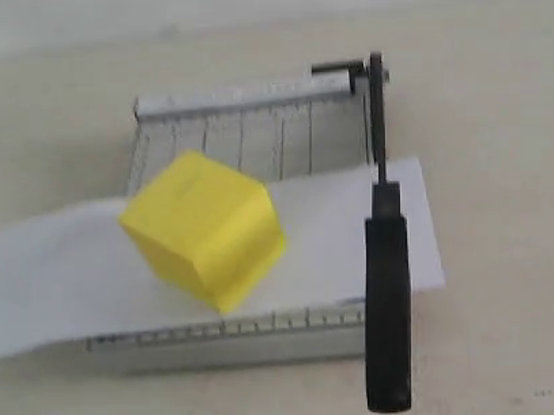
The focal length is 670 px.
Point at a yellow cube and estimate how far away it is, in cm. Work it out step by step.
Pixel: (202, 223)
Edge pixels: (154, 180), (263, 276)
Apparent size = √((263 - 154)² + (276 - 180)²) = 145 px
Physical size ≈ 8.2 cm
Distance = focal length · physical size / apparent size = 670 · 8.2 / 145 = 37.9 cm
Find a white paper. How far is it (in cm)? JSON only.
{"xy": [60, 275], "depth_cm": 42.6}
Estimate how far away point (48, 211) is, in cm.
52.0
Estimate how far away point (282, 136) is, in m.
0.48
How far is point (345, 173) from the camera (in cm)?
44.6
